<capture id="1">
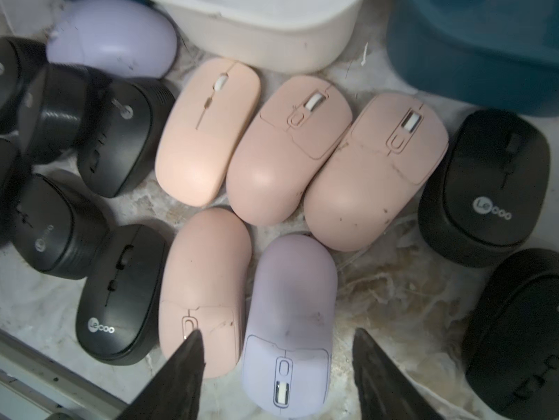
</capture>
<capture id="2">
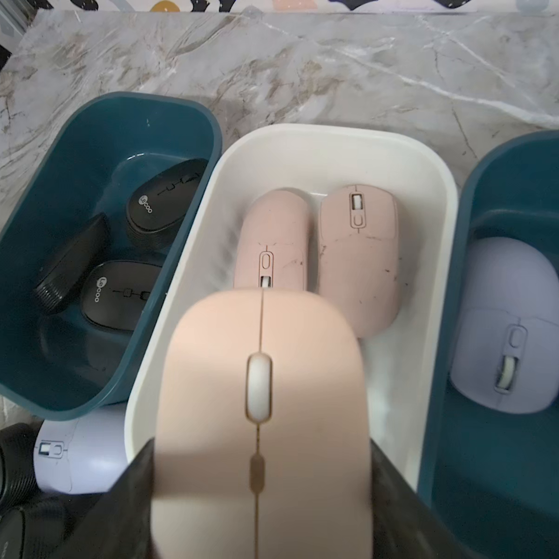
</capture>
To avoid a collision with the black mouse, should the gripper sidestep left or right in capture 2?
right

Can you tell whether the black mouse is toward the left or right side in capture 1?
right

